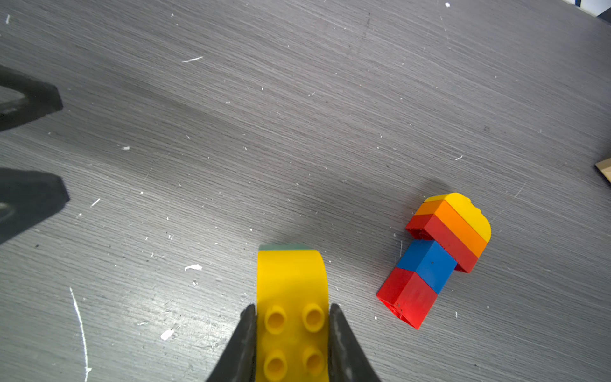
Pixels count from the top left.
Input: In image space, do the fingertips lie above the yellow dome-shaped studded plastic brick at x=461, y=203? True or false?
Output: False.
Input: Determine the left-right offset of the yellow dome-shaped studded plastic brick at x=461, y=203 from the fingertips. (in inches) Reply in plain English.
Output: 6.5 in right.
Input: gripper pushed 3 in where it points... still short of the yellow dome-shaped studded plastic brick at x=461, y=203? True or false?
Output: true
